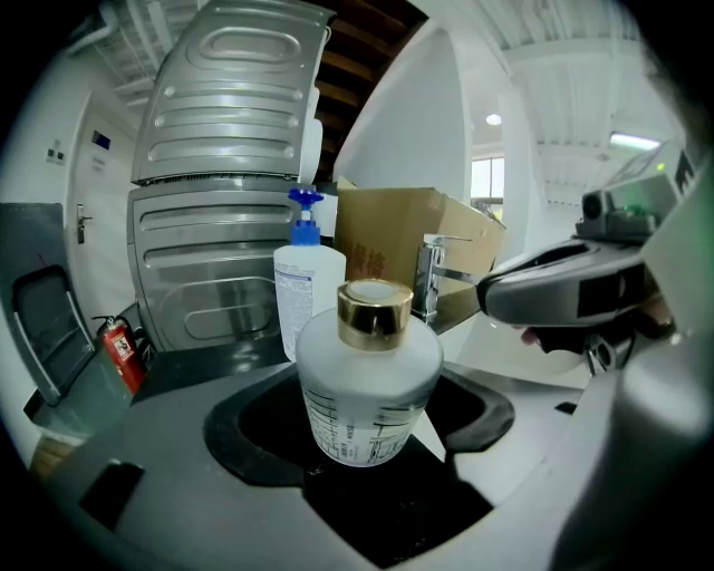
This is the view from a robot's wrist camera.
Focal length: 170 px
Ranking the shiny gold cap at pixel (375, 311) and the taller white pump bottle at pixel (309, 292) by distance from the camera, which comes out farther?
The taller white pump bottle.
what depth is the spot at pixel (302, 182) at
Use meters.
About 0.467 meters.
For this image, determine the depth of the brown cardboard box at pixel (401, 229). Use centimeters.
About 41.7 centimeters.
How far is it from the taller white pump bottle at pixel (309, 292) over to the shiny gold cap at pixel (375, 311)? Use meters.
About 0.114 meters.
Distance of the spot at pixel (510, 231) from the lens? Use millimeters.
About 1123 millimeters.
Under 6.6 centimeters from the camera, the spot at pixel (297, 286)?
No.
